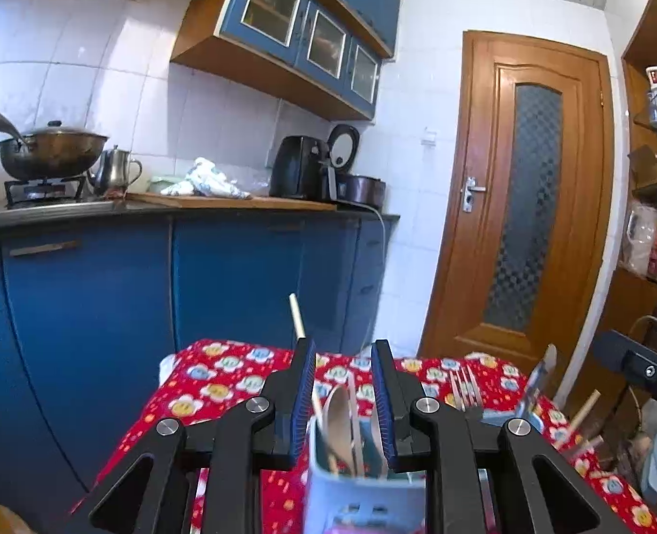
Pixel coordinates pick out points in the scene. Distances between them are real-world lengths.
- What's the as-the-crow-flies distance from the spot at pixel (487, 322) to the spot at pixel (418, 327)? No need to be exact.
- 0.4 metres
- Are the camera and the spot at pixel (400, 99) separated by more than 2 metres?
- No
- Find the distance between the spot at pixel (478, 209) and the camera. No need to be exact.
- 1.3 metres
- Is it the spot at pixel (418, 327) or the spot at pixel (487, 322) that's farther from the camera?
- The spot at pixel (418, 327)
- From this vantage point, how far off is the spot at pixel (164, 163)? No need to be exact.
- 1.0 metres
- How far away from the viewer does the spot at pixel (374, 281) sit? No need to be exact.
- 1.6 metres
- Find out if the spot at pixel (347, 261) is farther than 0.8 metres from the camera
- Yes
